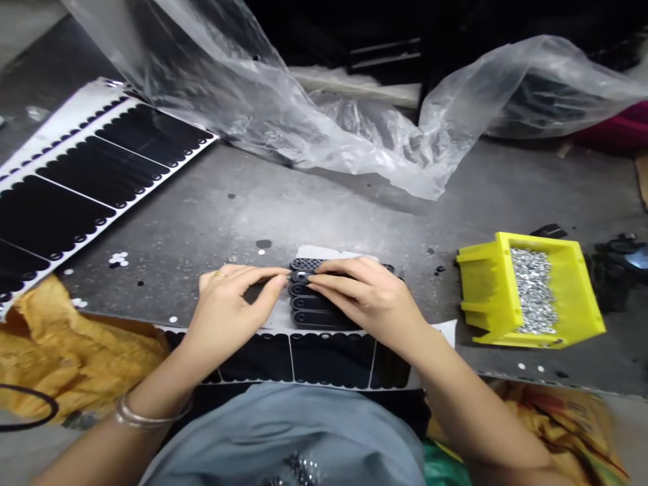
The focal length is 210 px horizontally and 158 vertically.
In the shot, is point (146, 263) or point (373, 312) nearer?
point (373, 312)

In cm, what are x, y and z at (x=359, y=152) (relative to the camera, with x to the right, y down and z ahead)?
(4.8, -16.7, 31.0)

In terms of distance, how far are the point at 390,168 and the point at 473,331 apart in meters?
0.324

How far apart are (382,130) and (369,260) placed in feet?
0.933

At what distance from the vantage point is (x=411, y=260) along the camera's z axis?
13.41 inches

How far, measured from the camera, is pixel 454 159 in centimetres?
40.4

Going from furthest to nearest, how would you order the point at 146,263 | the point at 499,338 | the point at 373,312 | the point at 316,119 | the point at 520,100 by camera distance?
the point at 520,100
the point at 316,119
the point at 499,338
the point at 146,263
the point at 373,312

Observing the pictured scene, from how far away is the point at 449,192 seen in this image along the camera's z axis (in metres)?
0.408

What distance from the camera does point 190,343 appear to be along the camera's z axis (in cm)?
17.6

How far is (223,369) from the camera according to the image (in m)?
0.299

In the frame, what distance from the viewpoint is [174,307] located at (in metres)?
0.247

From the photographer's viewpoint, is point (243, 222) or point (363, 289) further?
point (243, 222)

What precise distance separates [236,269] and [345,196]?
0.725ft

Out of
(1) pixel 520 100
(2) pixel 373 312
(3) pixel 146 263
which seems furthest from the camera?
(1) pixel 520 100

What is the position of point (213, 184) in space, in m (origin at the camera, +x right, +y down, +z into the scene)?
(-0.166, -0.115, 0.306)

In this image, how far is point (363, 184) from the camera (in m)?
0.367

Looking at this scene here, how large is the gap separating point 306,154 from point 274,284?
10.39 inches

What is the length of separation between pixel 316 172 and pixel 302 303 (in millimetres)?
267

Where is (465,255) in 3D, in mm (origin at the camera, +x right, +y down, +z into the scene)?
(208, 25, 344)

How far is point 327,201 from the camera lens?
340 mm

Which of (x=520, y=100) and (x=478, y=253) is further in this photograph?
(x=520, y=100)

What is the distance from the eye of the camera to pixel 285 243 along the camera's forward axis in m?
0.303

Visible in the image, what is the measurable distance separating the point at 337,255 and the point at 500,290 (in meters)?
0.205
